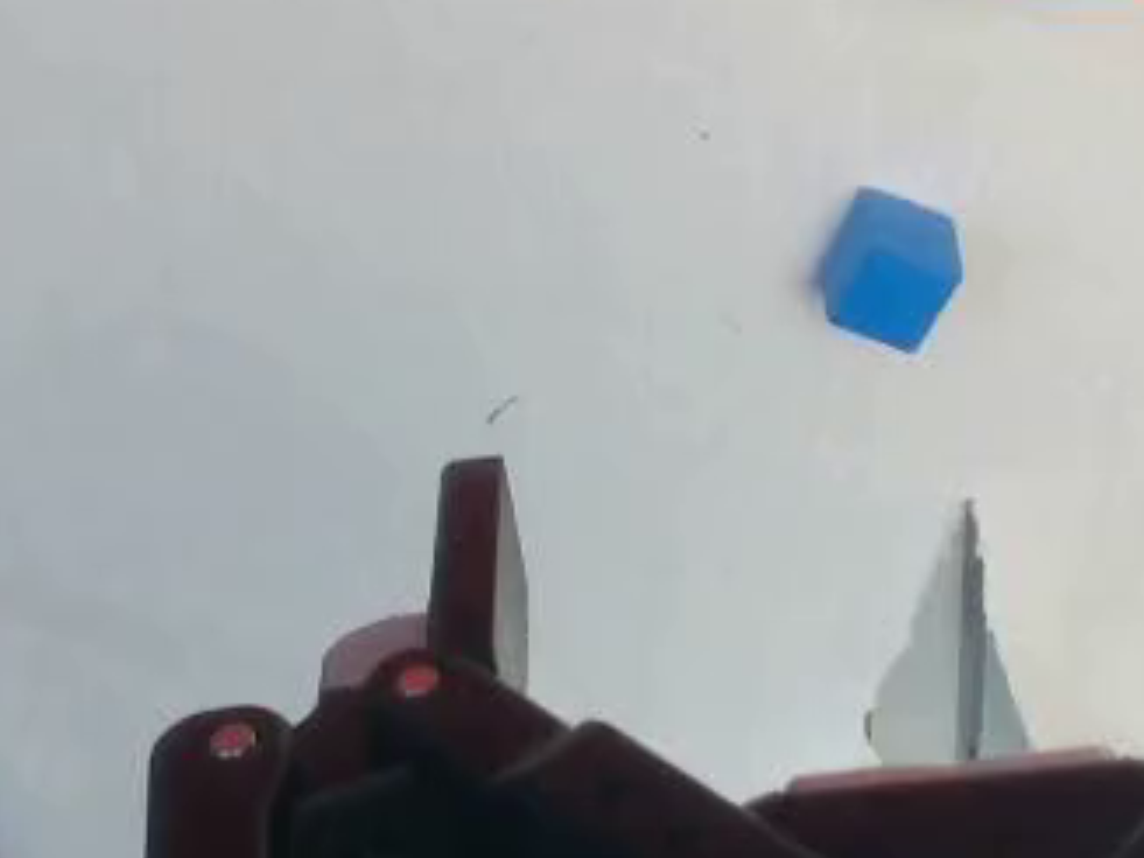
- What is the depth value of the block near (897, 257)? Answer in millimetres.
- 587 mm
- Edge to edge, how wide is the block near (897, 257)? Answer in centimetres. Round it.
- 4 cm
